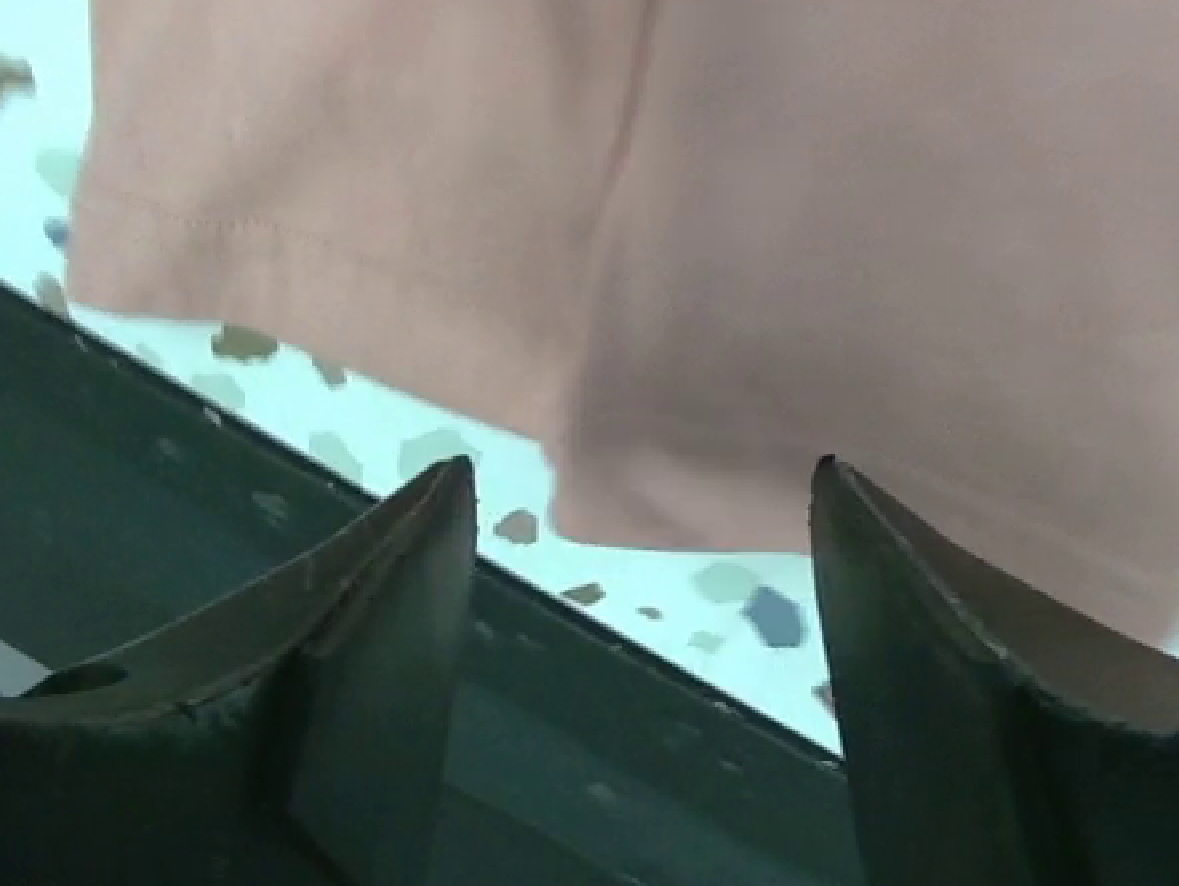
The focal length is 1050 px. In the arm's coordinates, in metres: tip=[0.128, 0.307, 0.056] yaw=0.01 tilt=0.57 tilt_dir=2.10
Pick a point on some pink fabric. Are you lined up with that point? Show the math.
Pink fabric: pixel (710, 92)
Where the gripper would land: (728, 355)
Error right in the image ≈ -0.004 m
Error up in the image ≈ 0.048 m
Image right, in the arm's axes = (cos(yaw), sin(yaw)) = (cos(0.01), sin(0.01)) = (1.000, 0.010)
Image up, in the arm's axes = (-sin(yaw), cos(yaw)) = (-0.010, 1.000)
Move = error right * image right + error up * image up = -0.004 * (1.000, 0.010) + 0.048 * (-0.010, 1.000) = (-0.004, 0.048) m
Target = tip + move = (0.128, 0.307) + (-0.004, 0.048) = (0.124, 0.355) m
Length of the move = sqrt((-0.004)^2 + 0.048^2) = 0.048 m
Lined up (within 0.02 m)? 0.048 >= 0.02, so no
